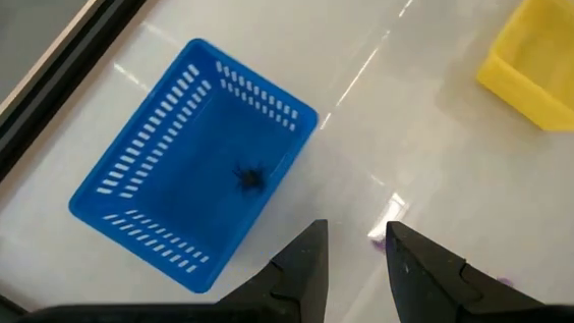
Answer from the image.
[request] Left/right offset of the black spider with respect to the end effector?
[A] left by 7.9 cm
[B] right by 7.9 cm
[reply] [A]
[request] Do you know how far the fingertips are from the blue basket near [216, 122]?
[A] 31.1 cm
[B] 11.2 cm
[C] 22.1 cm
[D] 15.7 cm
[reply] [C]
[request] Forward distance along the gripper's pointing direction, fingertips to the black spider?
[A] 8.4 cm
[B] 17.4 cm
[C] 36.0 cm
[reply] [B]
